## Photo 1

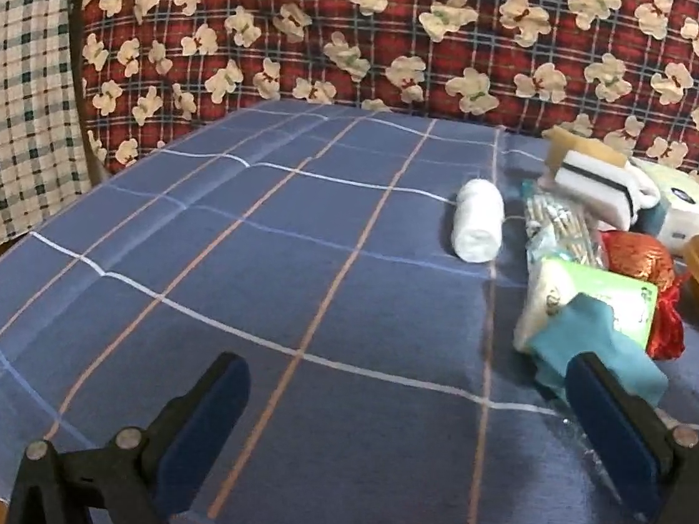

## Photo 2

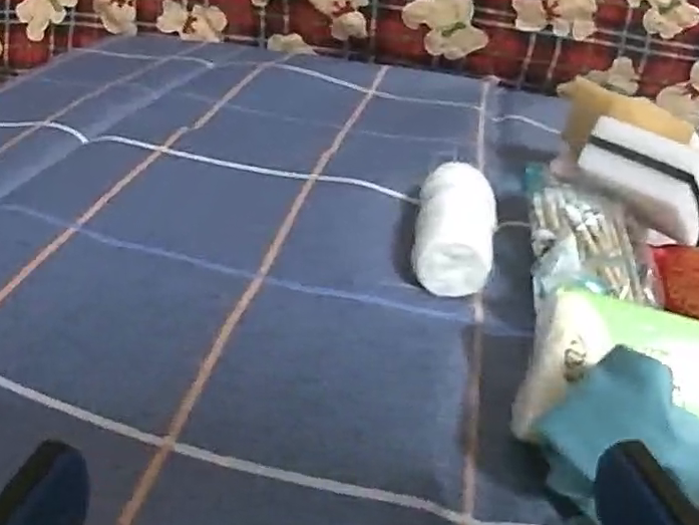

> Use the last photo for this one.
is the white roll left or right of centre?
right
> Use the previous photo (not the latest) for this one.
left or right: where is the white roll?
right
